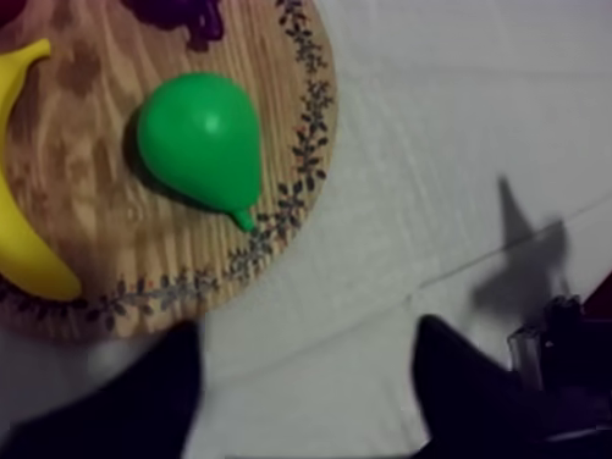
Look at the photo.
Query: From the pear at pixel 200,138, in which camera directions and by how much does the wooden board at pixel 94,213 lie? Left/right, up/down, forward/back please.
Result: Left by 7.1 centimetres, then down by 3.7 centimetres, then forward by 2.4 centimetres.
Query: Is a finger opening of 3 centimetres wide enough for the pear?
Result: No.
